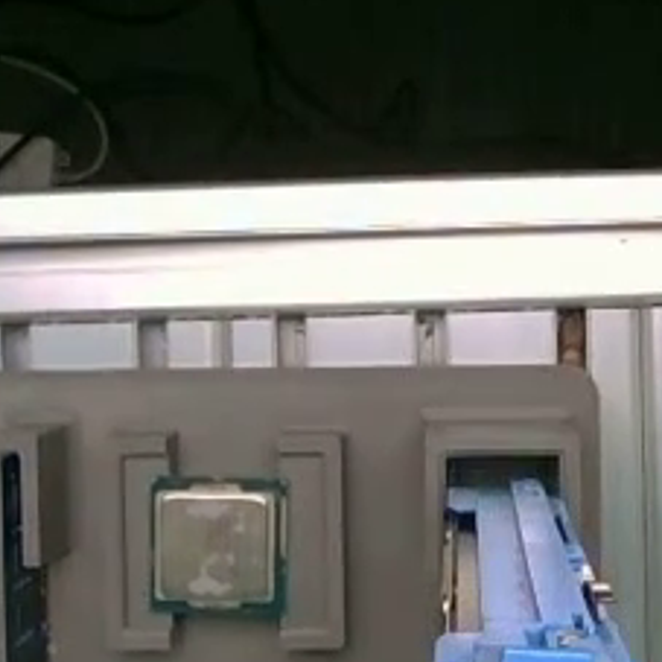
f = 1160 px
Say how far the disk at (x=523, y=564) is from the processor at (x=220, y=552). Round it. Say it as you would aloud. Fourteen centimetres.
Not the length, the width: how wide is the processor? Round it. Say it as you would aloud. Four centimetres.
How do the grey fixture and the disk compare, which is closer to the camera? The disk.
